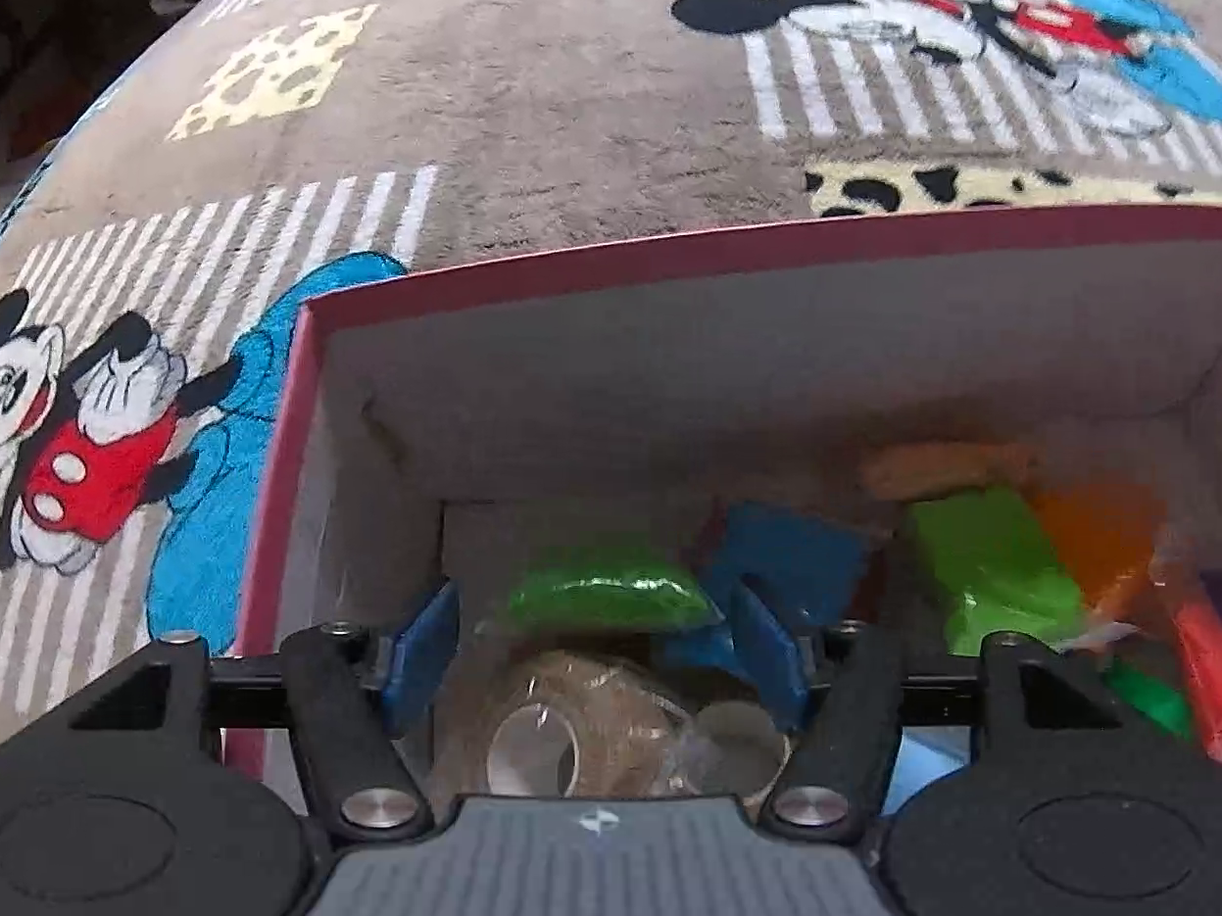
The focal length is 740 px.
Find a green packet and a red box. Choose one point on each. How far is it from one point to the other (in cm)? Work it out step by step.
Green packet: pixel (604, 597), depth ≈ 16.6 cm
Red box: pixel (800, 254), depth ≈ 15.3 cm
Gap in the image plane ≈ 8.8 cm
Depth gap = 16.6 - 15.3 = 1.3 cm
Total distance = √(gap in the image plane² + depth gap²) = √(8.8² + 1.3²) = 8.9 cm
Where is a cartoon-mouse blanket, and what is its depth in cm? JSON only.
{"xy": [564, 87], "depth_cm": 36.9}
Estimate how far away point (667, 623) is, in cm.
16.5
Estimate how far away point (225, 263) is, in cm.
34.1
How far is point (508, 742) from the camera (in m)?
0.15
